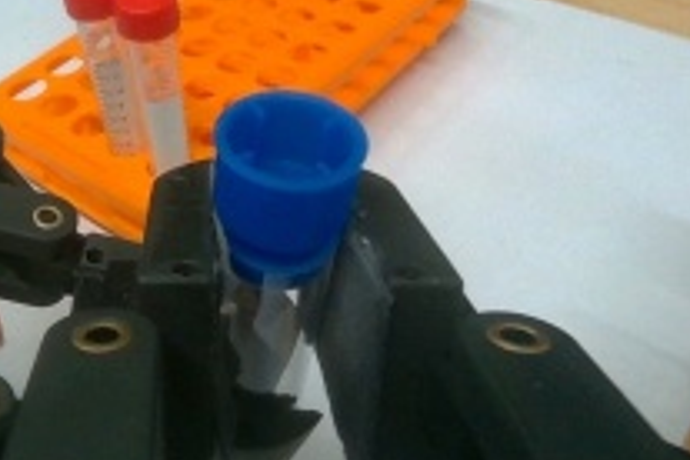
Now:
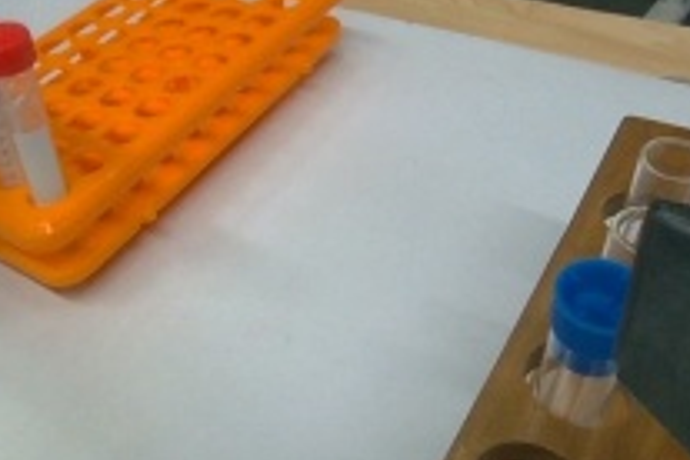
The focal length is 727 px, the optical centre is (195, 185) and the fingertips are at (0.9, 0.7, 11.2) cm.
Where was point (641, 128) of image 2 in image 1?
out of view
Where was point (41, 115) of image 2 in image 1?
[175, 83]
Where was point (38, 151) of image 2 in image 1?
[165, 122]
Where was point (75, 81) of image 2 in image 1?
[186, 42]
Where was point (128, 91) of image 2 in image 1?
[247, 56]
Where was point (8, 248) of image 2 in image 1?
[117, 217]
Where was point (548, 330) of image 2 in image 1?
out of view
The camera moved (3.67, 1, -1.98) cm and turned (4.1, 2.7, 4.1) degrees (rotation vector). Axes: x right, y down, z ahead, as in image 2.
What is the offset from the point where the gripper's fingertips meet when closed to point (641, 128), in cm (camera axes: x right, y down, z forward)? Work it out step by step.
Match in image 1: out of view, so can't triangulate
Depth by eye: about 21.7 cm
Right of the camera = (x - centre x) * depth / focal length = (641 - 195) * 21.7 / 727 = 13.3 cm
Down from the camera = (y - centre y) * depth / focal length = (128 - 185) * 21.7 / 727 = -1.7 cm
Offset = (right, down, depth) - fingertips = (13.3, -1.7, 21.7) - (0.9, 0.7, 11.2) = (12.4, -2.4, 10.5) cm
Between the fingers? no
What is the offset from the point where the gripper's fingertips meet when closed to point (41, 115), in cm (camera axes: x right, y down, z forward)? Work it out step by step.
Match in image 1: (175, 83)
Lens distortion: small
With the camera's turn undone = (175, 83) rotated by (-4.1, -2.7, -4.1) degrees = (136, 138)
Shift in x = 136 - 41 = 95 px
Pixels from centre = 136 - 195 = -59 px
Depth = (focal length * move right - pixels from centre * move ahead) / shift = (727 * 3.67 - (-59) * (-1.98)) / 95 = (2668.09 - 116.82) / 95 = 2551.27 / 95 = 26.9 cm
Right of the camera = (x - centre x) * depth / focal length = (41 - 195) * 26.9 / 727 = -5.7 cm
Down from the camera = (y - centre y) * depth / focal length = (115 - 185) * 26.9 / 727 = -2.6 cm
Offset = (right, down, depth) - fingertips = (-5.7, -2.6, 26.9) - (0.9, 0.7, 11.2) = (-6.6, -3.3, 15.7) cm
Between the fingers? no
